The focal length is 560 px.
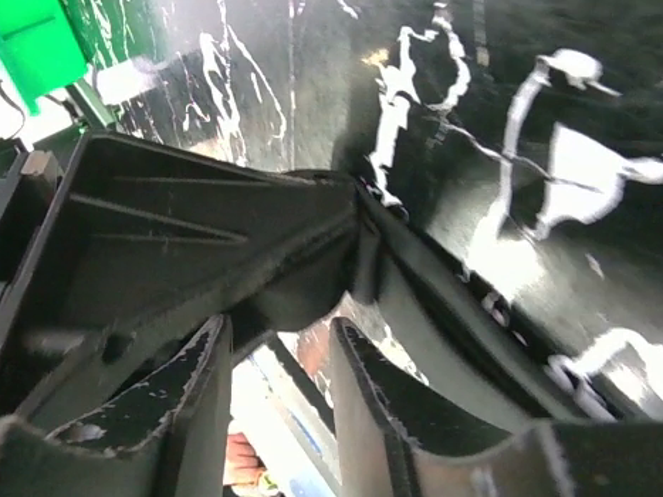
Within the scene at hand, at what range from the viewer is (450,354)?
159 millimetres

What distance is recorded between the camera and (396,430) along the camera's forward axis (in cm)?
7.5

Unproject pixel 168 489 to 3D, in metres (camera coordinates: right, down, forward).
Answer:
(-0.019, 0.028, 0.063)

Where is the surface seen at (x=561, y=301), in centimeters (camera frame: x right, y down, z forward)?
(4.8, 1.1, 12.0)

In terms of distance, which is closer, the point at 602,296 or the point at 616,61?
the point at 616,61

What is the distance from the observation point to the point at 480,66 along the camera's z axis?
0.347ft

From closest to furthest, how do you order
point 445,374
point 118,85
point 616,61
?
point 616,61 → point 445,374 → point 118,85

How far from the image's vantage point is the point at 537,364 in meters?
0.139

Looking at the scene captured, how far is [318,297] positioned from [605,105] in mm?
105

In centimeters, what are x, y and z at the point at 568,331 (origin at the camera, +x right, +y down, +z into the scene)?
(5.1, 1.8, 12.3)

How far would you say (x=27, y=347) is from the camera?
0.402 ft

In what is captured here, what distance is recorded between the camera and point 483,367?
0.150 meters

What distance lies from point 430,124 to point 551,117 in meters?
0.032

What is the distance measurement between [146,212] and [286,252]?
0.039 metres

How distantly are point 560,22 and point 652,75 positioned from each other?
0.016 meters

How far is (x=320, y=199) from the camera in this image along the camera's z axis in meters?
0.162

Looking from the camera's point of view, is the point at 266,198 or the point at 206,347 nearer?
the point at 206,347

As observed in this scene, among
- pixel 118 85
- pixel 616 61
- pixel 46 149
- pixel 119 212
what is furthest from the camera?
pixel 46 149

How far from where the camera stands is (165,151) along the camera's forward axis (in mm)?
157

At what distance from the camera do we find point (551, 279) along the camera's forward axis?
11.9cm

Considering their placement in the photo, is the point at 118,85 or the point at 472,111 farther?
the point at 118,85

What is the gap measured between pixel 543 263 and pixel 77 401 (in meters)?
0.106

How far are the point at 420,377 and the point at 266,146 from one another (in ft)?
0.338
